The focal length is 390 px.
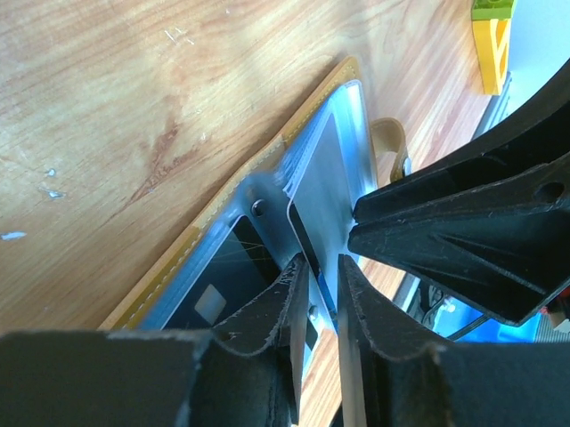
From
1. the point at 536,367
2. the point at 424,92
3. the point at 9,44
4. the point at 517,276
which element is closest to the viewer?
the point at 536,367

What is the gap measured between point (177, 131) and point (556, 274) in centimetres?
13.9

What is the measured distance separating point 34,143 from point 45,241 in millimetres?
20

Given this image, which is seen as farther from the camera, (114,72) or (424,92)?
(424,92)

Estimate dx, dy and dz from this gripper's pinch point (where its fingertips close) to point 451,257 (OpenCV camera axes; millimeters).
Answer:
(53, -1, 3)

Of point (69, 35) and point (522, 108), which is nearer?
point (69, 35)

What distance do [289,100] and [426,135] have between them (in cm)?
16.8

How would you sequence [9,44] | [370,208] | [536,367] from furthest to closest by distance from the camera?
[370,208], [9,44], [536,367]

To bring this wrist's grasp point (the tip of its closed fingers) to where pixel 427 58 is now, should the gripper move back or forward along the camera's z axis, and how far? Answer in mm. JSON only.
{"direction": "forward", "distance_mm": 100}

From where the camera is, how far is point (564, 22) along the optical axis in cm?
46.4

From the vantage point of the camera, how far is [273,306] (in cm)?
9.3

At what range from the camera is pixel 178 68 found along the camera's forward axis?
0.338 ft

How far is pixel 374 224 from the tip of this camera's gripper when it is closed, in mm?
28

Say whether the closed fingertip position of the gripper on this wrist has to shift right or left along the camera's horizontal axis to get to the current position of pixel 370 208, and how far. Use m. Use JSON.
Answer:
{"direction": "right", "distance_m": 0.025}

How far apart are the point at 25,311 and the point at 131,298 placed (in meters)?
0.02

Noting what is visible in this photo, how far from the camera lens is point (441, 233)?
14.5 centimetres

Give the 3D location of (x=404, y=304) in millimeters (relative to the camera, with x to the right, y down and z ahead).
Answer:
(106, 80, 329)

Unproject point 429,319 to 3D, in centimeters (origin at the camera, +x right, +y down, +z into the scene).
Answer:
(14.5, 10.7, 37.2)

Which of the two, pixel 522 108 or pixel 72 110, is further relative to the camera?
pixel 522 108

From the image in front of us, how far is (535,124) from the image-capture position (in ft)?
0.45

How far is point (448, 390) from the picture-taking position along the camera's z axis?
0.100ft

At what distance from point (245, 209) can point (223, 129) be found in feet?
0.08

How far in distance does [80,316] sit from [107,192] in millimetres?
30

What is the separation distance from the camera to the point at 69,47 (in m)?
0.08

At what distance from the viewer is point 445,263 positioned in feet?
0.51

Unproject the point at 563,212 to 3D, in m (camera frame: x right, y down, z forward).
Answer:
(0.094, -0.001, 0.120)

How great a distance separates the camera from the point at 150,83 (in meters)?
0.10
